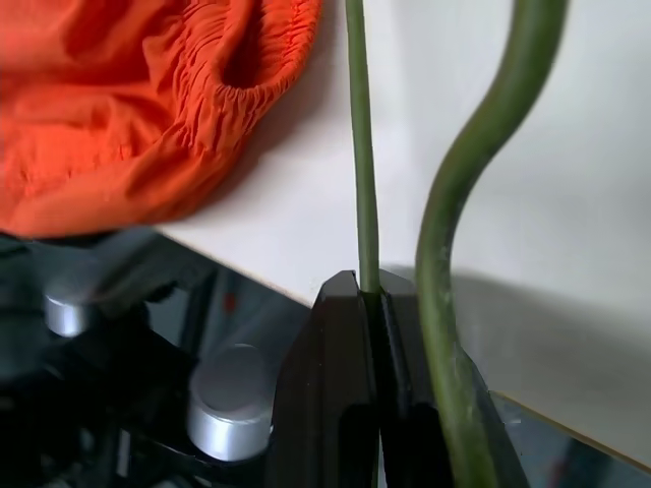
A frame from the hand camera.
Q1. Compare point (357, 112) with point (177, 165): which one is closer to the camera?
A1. point (357, 112)

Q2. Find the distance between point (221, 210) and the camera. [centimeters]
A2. 17.5 centimetres

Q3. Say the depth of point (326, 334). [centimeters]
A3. 6.8 centimetres

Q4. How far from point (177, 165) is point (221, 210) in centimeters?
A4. 3.1 centimetres

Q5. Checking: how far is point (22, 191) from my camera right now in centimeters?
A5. 20.1 centimetres

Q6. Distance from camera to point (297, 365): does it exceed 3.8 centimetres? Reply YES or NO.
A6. YES

